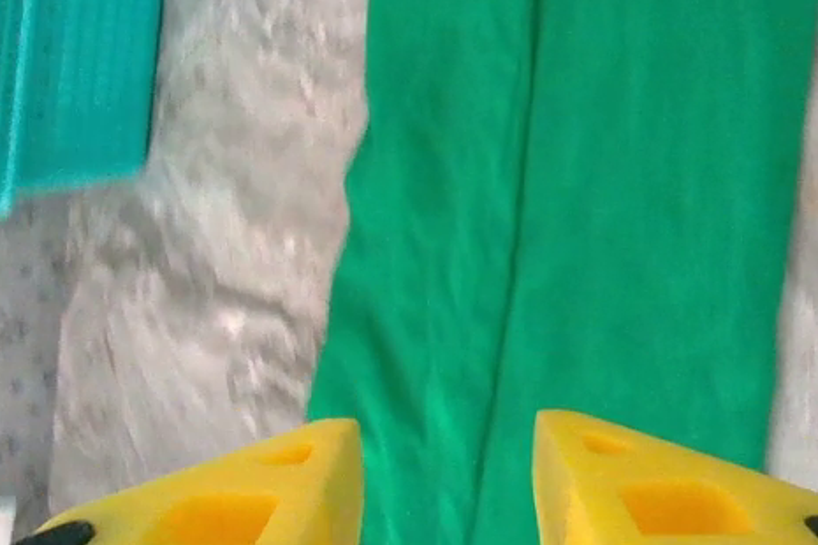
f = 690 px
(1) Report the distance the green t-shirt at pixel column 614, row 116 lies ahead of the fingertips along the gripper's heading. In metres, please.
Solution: 0.182 metres
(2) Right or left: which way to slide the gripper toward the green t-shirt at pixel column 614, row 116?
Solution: Right
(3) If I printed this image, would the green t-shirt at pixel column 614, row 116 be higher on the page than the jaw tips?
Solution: Yes
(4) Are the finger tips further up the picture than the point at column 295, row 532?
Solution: Yes
